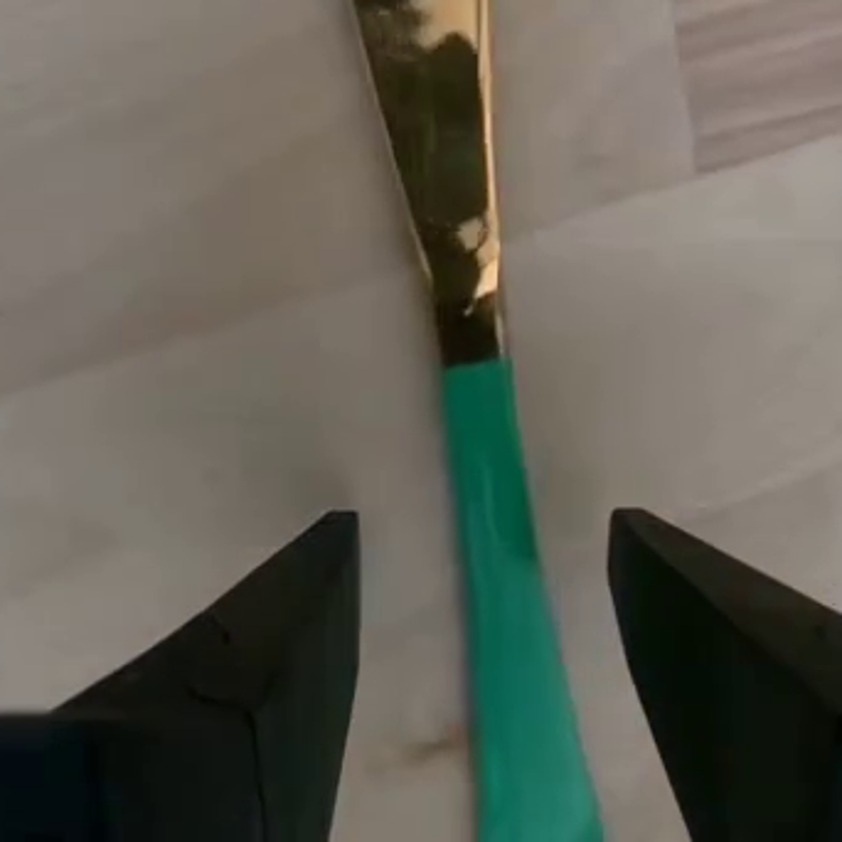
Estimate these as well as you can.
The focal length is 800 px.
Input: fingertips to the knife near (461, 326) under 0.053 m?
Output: Yes.
